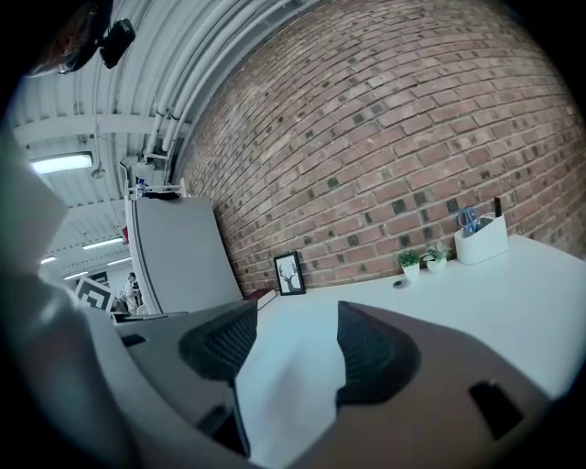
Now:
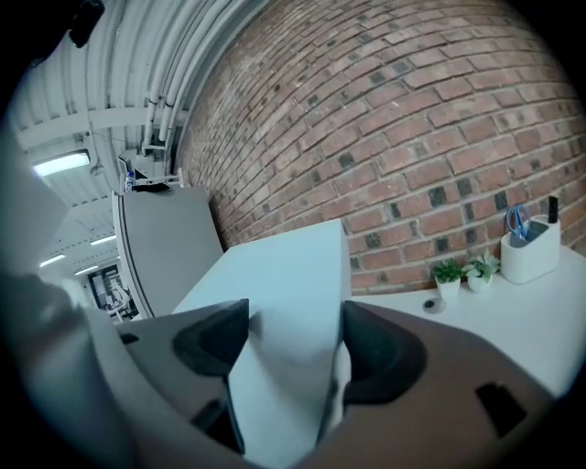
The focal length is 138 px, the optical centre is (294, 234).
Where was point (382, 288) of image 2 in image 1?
[362, 276]
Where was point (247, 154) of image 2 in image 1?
[253, 172]
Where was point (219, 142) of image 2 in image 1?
[225, 159]
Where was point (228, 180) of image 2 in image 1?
[233, 193]
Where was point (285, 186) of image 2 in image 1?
[286, 200]
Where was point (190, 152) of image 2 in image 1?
[193, 164]
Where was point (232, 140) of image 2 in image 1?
[238, 159]
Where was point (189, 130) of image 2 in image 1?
[193, 143]
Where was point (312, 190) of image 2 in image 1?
[307, 203]
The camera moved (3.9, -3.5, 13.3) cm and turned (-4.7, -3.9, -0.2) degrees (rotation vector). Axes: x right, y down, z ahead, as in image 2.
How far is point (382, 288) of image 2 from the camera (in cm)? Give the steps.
Same point in image 1: (362, 276)
Lens distortion: too large to triangulate
Depth by eye ≈ 36.9 cm
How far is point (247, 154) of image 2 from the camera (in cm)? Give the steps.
Same point in image 1: (253, 172)
Lens distortion: too large to triangulate
Depth by eye ≈ 58.3 cm
